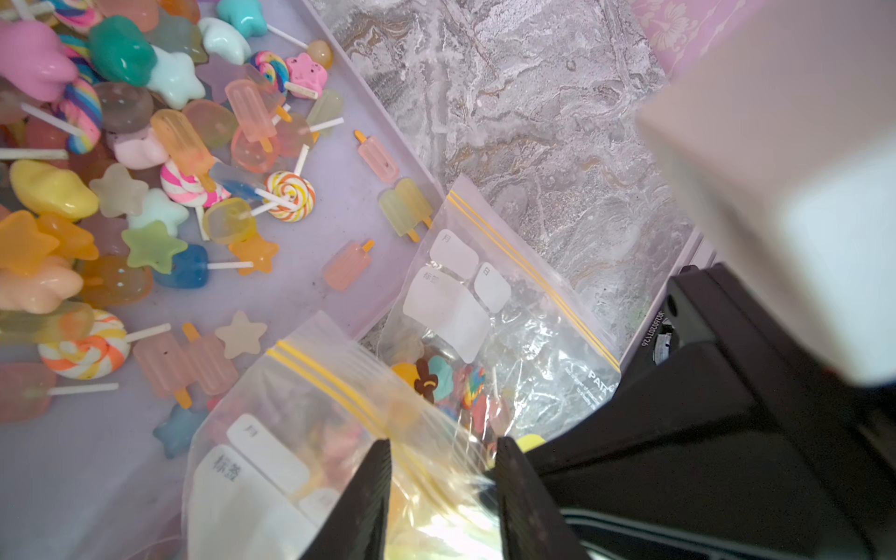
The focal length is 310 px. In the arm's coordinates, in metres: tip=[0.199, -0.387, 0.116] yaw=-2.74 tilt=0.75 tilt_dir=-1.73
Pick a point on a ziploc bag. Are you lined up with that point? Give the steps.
Ziploc bag: at (477, 298)
Spot straight below the gripper: (367, 391)
Error right in the picture ≈ 0.052 m
Error up in the picture ≈ 0.051 m
Picture right, in the arm's axes = (cos(yaw), sin(yaw)) = (cos(-2.74), sin(-2.74)) = (-0.920, -0.391)
Picture up, in the arm's axes = (-sin(yaw), cos(yaw)) = (0.391, -0.920)
Move = error right × picture right + error up × picture up = 0.052 × (-0.920, -0.391) + 0.051 × (0.391, -0.920) = (-0.028, -0.067) m
Target = tip + move = (0.199, -0.387) + (-0.028, -0.067) = (0.171, -0.454) m
Length of the move = √((-0.028)² + (-0.067)²) = 0.073 m
Lined up (within 0.02 m)? 0.073 ≥ 0.02, so no
